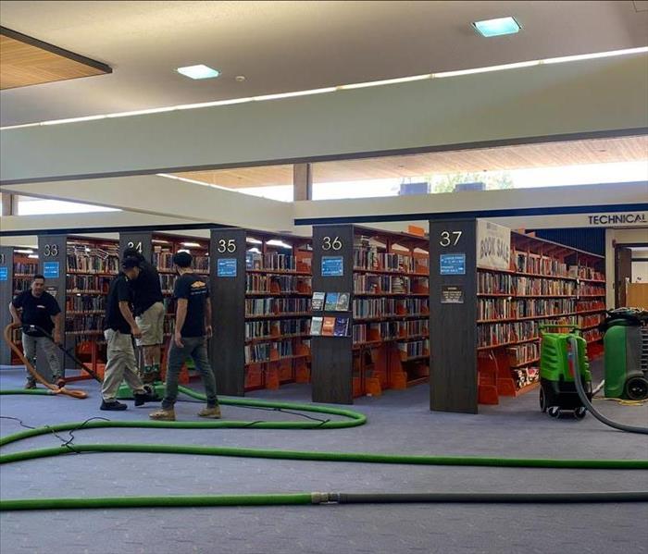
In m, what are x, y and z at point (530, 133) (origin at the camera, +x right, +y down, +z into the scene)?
(1.72, -1.19, 5.96)

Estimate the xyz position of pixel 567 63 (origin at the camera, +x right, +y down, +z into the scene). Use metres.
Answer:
(1.99, -1.74, 5.85)

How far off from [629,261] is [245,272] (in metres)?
13.6

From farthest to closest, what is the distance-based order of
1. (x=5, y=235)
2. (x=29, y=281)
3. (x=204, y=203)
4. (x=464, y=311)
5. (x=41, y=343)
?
1. (x=5, y=235)
2. (x=29, y=281)
3. (x=204, y=203)
4. (x=41, y=343)
5. (x=464, y=311)

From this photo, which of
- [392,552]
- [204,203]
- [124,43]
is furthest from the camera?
[204,203]

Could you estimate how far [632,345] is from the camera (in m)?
9.31

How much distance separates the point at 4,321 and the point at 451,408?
8.84m

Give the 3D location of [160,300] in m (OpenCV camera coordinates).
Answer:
(-2.01, 0.28, 8.84)

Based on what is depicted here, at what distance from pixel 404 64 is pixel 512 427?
4079 mm

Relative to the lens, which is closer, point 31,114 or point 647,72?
point 647,72

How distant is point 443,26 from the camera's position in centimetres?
427

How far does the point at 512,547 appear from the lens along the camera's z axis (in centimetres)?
392

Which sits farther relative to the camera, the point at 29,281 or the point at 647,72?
the point at 29,281

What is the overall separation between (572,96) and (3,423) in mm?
6328

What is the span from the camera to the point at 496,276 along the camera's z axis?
10.0 m

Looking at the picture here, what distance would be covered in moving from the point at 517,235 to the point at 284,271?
3722 millimetres

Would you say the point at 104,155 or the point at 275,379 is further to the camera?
the point at 275,379

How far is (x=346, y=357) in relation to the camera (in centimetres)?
888

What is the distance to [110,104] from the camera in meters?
6.25

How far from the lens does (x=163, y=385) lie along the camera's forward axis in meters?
9.38

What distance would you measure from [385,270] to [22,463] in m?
5.92

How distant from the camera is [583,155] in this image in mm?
14492

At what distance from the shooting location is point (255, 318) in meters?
10.1
